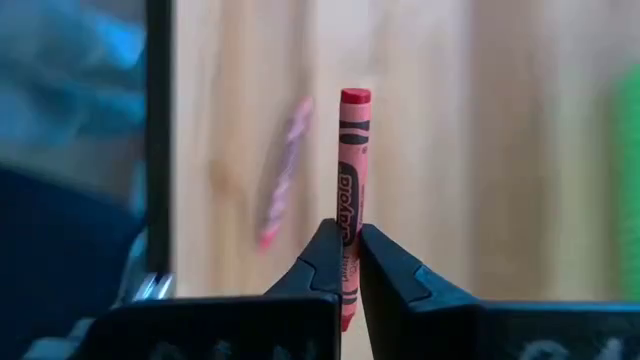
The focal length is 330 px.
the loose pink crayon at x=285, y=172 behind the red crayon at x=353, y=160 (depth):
4.5 inches.
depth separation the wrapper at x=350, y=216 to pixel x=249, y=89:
4.5 inches.
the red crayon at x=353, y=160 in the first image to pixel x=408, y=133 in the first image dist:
4.4 inches.
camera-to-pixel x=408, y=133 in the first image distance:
7.5 inches.
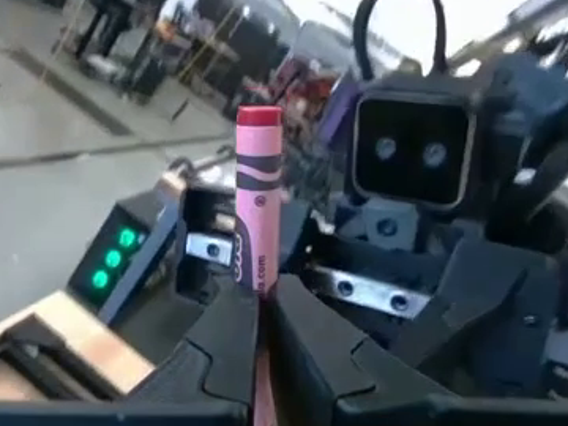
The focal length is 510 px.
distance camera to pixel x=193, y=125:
210.9 inches.
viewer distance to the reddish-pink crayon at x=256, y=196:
3.6 inches.
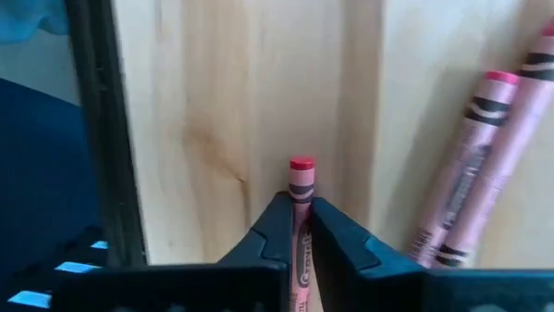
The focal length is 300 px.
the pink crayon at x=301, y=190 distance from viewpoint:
3.9 inches.
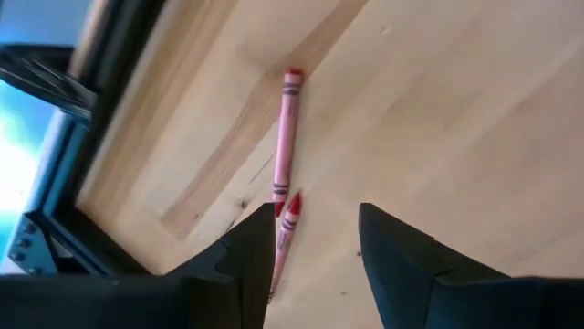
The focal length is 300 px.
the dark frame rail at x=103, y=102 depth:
7.7 inches.
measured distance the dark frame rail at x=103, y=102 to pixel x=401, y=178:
7.7 inches.
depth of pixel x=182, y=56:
7.2 inches.
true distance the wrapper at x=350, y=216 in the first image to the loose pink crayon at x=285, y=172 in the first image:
4.5 inches.
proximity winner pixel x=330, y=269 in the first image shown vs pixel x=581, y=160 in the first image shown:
Pixel x=330, y=269 in the first image shown.
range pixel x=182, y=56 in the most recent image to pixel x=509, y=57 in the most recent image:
7.0 inches.
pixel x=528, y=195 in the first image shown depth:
7.0 inches.
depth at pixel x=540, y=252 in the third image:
3.6 inches.
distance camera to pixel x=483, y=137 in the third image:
3.3 inches.
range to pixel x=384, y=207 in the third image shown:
3.9 inches.
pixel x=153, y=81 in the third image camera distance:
4.2 inches.
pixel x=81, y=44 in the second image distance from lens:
200.8 inches.
